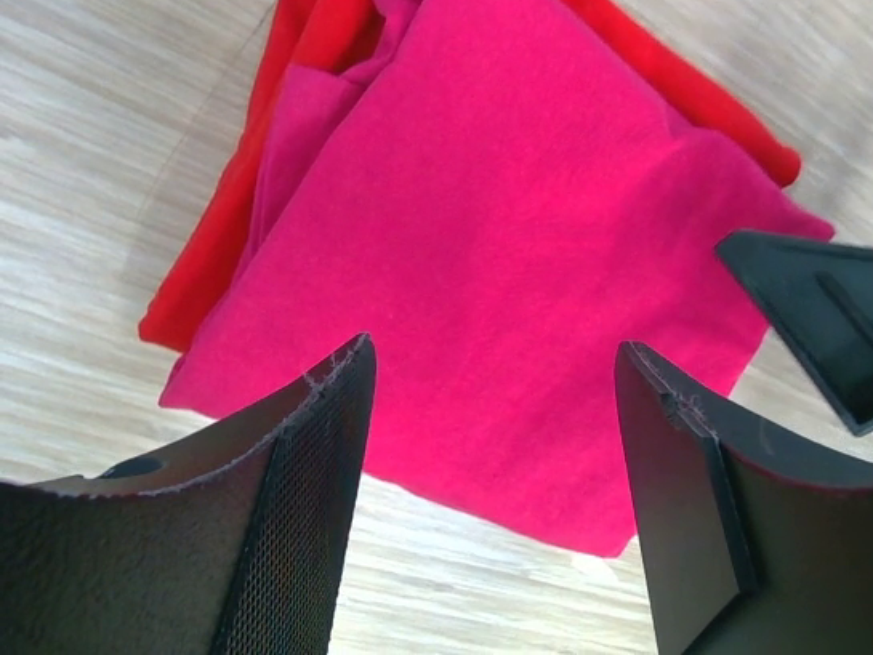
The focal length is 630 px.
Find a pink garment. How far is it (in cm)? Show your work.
Pixel: (510, 213)
Edge pixels: (386, 479), (645, 84)
Apparent size = √((645 - 386)² + (479 - 84)²) = 472 px
Real size ≈ 18.5 cm
Depth = focal length × real size / apparent size = 630 × 18.5 / 472 = 24.7 cm
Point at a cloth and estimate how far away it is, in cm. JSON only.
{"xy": [325, 26], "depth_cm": 22.2}
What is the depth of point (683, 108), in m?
0.281
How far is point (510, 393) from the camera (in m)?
0.253
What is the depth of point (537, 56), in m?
0.230
